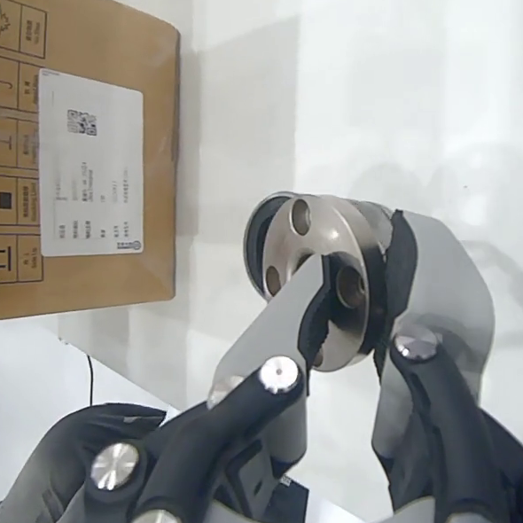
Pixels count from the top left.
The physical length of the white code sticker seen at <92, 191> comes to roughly 5 inches.
